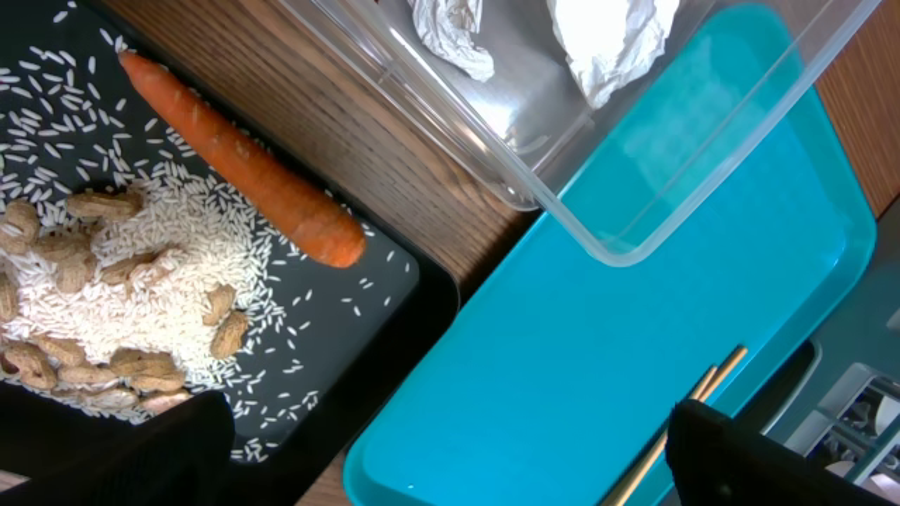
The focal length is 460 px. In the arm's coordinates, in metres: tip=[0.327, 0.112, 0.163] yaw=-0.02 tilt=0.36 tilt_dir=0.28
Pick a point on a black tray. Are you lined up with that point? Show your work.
Black tray: at (48, 433)
Where the gripper would land: (350, 228)
Gap right in the image ~ -0.152 m
Gap up in the image ~ -0.098 m
Image right, in the arm's axes = (cos(yaw), sin(yaw)) = (cos(-0.02), sin(-0.02)) = (1.000, -0.020)
Image up, in the arm's axes = (-sin(yaw), cos(yaw)) = (0.020, 1.000)
Move = gap right * image right + gap up * image up = -0.152 * (1.000, -0.020) + (-0.098) * (0.020, 1.000) = (-0.154, -0.095) m
Goal = tip + move = (0.327, 0.112) + (-0.154, -0.095) = (0.173, 0.017) m
Distance to move = sqrt((-0.154)**2 + (-0.095)**2) = 0.181 m
Lined up (within 0.02 m)? 0.181 >= 0.02, so no
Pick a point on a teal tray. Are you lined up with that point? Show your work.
Teal tray: at (521, 420)
Where the gripper would land: (350, 228)
Gap right in the image ~ 0.119 m
Gap up in the image ~ -0.170 m
Image right, in the arm's axes = (cos(yaw), sin(yaw)) = (cos(-0.02), sin(-0.02)) = (1.000, -0.020)
Image up, in the arm's axes = (-sin(yaw), cos(yaw)) = (0.020, 1.000)
Move = gap right * image right + gap up * image up = 0.119 * (1.000, -0.020) + (-0.170) * (0.020, 1.000) = (0.116, -0.172) m
Goal = tip + move = (0.327, 0.112) + (0.116, -0.172) = (0.443, -0.060) m
Distance to move = sqrt(0.116**2 + (-0.172)**2) = 0.207 m
Lined up (within 0.02 m)? 0.207 >= 0.02, so no
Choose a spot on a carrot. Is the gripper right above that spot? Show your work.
Carrot: at (291, 203)
Where the gripper would land: (350, 228)
Gap right in the image ~ -0.025 m
Gap up in the image ~ 0.013 m
Image right, in the arm's axes = (cos(yaw), sin(yaw)) = (cos(-0.02), sin(-0.02)) = (1.000, -0.020)
Image up, in the arm's axes = (-sin(yaw), cos(yaw)) = (0.020, 1.000)
Move = gap right * image right + gap up * image up = -0.025 * (1.000, -0.020) + 0.013 * (0.020, 1.000) = (-0.025, 0.013) m
Goal = tip + move = (0.327, 0.112) + (-0.025, 0.013) = (0.302, 0.125) m
Distance to move = sqrt((-0.025)**2 + 0.013**2) = 0.028 m
Lined up (within 0.02 m)? 0.028 >= 0.02, so no
